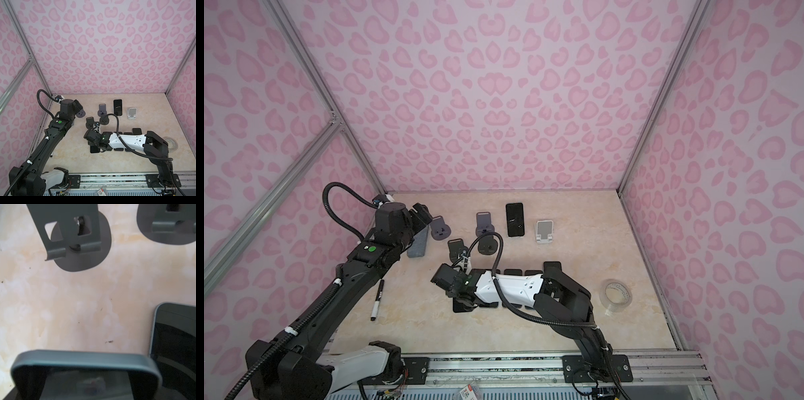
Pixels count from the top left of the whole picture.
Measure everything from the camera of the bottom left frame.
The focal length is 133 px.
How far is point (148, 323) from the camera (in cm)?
14.9
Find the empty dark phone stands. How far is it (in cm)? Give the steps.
Location: (68, 211)
Edge pixels: (39, 233), (100, 212)
Size in the image = √((100 − 39)² + (233 − 212)²) = 65 px
True size ≈ 5.7 cm
Distance = focal length × true size / size in the image = 133 × 5.7 / 65 = 11.7 cm
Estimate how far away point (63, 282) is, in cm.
17.6
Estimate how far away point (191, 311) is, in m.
0.14
